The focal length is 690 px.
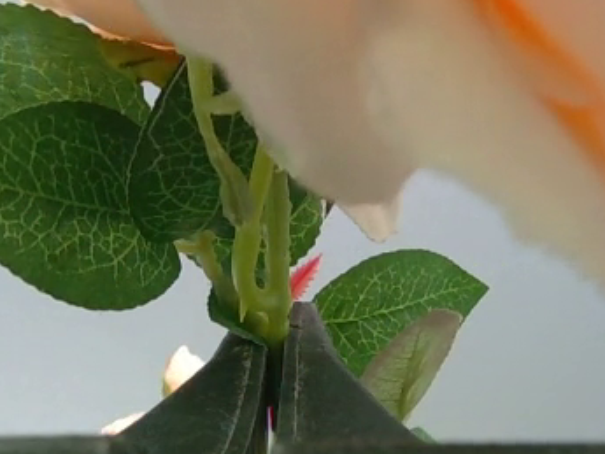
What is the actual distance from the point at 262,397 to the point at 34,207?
0.045 m

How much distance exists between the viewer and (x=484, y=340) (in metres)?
0.659

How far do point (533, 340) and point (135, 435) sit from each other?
63.0 centimetres

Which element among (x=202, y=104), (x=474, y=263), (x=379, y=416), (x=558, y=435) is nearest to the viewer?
(x=379, y=416)

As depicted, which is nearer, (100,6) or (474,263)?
(100,6)

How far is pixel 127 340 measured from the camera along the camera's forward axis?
0.681m

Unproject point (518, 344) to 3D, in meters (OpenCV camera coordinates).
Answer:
(0.207, 0.113, 0.658)

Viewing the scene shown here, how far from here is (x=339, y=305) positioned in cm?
14.0

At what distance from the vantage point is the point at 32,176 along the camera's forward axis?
4.11 inches

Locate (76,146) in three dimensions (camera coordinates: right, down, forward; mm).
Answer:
(-35, -12, 107)

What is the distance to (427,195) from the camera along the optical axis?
2.024ft

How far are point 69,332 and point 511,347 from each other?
43.2 cm

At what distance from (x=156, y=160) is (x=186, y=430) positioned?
0.046m

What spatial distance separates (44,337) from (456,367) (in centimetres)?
40.7

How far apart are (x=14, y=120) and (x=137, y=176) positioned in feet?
0.065

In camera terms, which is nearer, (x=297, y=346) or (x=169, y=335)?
(x=297, y=346)

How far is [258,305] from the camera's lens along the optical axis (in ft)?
0.396

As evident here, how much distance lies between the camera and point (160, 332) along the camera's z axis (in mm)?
675

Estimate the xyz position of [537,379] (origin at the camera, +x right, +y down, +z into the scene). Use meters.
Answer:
(0.229, 0.149, 0.668)

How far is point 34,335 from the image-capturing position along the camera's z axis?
684 millimetres

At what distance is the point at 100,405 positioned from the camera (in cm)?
70.5

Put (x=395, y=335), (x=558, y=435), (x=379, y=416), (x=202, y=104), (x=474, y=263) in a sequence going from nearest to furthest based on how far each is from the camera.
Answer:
(x=379, y=416) < (x=202, y=104) < (x=395, y=335) < (x=474, y=263) < (x=558, y=435)

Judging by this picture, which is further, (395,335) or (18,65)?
(395,335)
